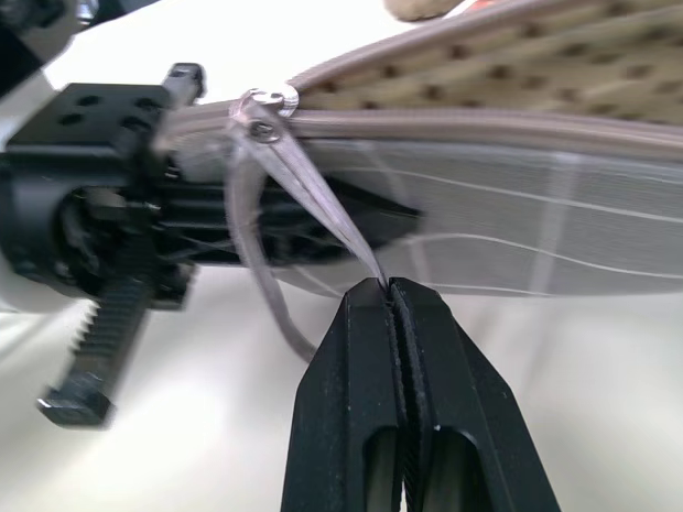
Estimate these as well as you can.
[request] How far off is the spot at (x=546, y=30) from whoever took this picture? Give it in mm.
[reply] Roughly 85 mm.
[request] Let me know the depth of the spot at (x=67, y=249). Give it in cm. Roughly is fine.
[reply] Roughly 11 cm.
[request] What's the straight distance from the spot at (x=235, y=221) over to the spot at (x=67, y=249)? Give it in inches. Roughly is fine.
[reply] ~2 in
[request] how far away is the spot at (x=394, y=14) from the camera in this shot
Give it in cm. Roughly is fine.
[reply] Its depth is about 42 cm.
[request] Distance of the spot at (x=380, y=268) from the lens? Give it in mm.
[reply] It's 97 mm away.
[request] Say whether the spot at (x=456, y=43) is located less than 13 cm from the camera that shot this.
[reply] yes
